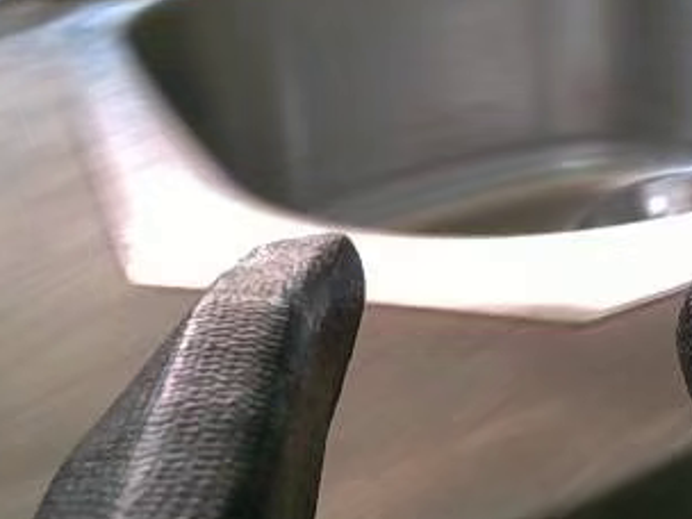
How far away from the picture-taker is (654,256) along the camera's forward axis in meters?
0.192

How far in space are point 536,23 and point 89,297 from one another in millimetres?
528

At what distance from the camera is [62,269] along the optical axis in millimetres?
231

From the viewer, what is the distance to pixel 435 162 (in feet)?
2.258

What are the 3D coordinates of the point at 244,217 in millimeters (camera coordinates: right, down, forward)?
(-25, -11, 242)

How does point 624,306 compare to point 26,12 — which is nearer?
point 624,306

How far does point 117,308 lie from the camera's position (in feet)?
0.687

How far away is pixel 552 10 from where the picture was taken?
0.664m

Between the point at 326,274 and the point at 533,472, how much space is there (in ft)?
0.210

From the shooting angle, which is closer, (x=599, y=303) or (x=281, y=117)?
(x=599, y=303)

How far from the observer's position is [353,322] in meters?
0.106

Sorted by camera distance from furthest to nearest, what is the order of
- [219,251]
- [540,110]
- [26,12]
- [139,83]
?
[540,110]
[26,12]
[139,83]
[219,251]

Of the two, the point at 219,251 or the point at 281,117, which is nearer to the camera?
the point at 219,251

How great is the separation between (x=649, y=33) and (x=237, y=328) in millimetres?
644

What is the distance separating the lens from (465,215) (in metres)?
0.670

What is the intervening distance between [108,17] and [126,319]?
34.0 cm

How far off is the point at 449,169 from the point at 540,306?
51.6cm

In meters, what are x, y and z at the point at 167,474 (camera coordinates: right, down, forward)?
(-0.012, 0.014, 0.064)

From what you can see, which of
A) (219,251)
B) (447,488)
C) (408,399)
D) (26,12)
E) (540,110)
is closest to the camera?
(447,488)

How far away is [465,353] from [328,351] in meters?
0.085

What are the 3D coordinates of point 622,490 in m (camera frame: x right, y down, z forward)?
(0.044, 0.036, 0.144)

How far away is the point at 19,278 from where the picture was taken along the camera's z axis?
0.231m

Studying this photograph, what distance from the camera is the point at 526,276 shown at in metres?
0.192
